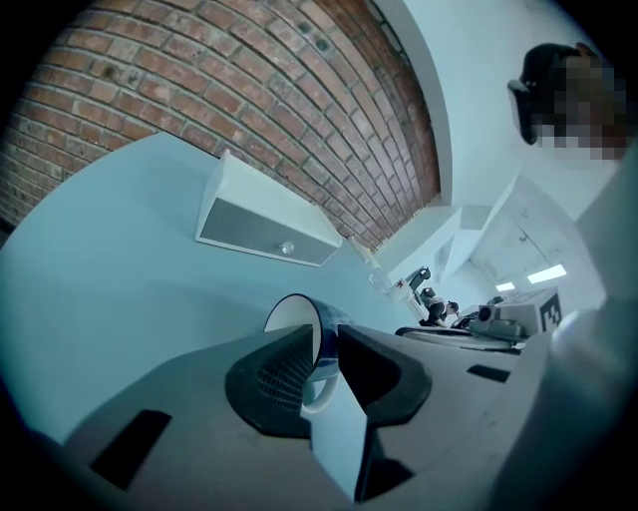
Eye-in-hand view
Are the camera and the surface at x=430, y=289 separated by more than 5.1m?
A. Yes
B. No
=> B. No
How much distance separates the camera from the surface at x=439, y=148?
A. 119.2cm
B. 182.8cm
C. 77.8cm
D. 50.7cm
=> D. 50.7cm
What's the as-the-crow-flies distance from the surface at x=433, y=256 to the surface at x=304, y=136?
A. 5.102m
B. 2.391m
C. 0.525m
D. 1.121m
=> B. 2.391m
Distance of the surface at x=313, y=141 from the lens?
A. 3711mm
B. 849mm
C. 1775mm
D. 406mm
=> D. 406mm
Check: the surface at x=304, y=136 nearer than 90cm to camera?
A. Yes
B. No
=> A. Yes
